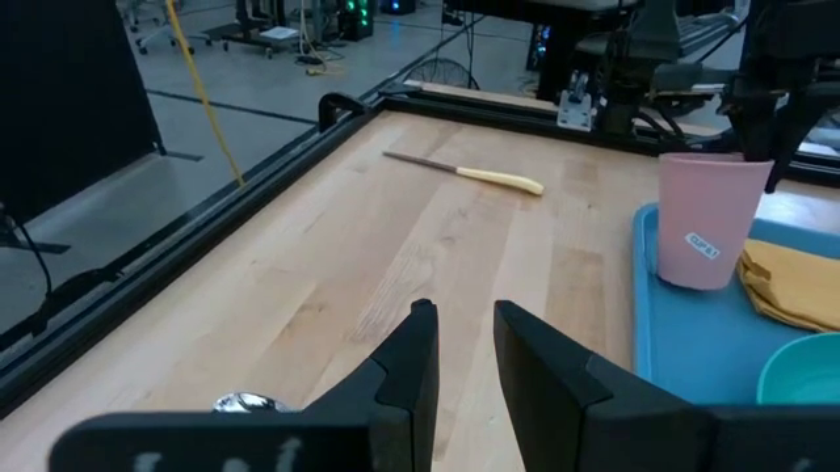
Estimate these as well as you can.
Only counting the approach direction, the cup located at x=710, y=182 is forward of the fingertip plane by 9 inches.
To bring the tool in line with the cup located at x=710, y=182, nudge it right.
